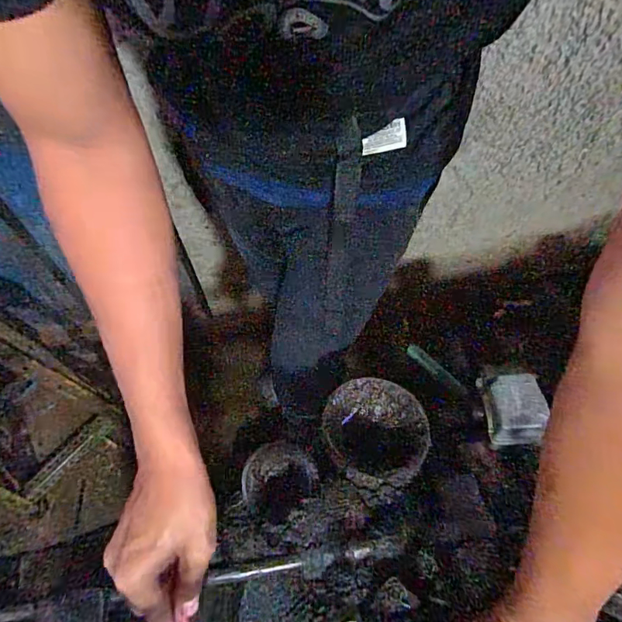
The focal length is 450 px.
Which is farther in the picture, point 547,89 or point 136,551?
point 547,89

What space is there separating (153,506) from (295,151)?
1.065 feet

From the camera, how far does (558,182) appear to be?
1055mm

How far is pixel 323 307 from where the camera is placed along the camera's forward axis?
0.56m

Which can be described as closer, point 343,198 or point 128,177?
point 128,177

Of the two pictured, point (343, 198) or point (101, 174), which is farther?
point (343, 198)

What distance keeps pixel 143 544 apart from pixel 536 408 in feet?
1.43

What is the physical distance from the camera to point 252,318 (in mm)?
542

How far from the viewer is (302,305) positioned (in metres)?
0.55

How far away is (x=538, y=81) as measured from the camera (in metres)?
0.82

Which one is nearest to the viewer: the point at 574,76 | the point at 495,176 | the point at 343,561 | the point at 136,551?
the point at 136,551

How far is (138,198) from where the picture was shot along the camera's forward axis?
32.2 cm

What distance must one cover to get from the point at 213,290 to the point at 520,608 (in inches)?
16.01

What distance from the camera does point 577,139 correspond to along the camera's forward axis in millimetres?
948

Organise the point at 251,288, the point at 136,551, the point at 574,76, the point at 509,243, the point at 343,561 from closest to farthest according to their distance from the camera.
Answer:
the point at 136,551 → the point at 343,561 → the point at 251,288 → the point at 574,76 → the point at 509,243

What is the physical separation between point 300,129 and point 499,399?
37.0cm

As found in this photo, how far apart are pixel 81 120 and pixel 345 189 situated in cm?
23.5

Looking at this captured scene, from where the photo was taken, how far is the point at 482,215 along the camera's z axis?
1119 mm

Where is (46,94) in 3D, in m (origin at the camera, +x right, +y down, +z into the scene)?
(-0.169, -0.138, 0.282)

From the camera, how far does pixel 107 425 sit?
3.731 ft

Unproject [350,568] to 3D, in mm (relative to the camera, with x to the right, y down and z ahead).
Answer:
(35, 231, 397)

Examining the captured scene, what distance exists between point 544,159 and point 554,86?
18.0 cm

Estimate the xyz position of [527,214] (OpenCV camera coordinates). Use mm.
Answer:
(543, -241, 1131)
